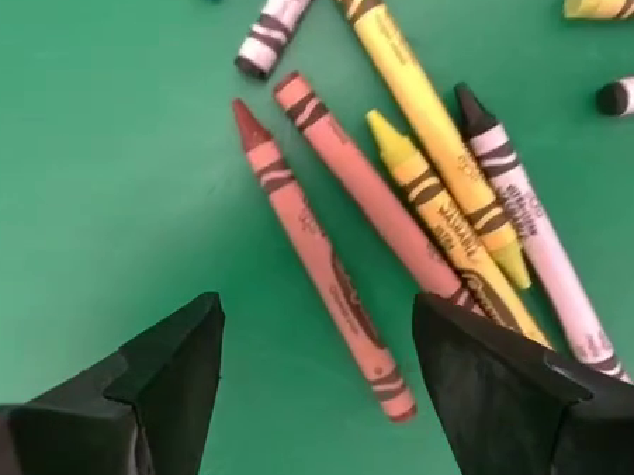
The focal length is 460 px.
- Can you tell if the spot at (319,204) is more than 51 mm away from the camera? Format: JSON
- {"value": true}
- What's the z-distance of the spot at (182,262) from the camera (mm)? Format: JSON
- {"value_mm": 108}
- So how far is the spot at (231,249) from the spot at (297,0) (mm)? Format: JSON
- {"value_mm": 59}
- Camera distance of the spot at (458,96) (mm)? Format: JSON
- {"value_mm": 112}
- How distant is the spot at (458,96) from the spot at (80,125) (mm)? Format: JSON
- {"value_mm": 91}
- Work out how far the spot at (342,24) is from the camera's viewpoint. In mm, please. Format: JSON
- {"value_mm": 108}
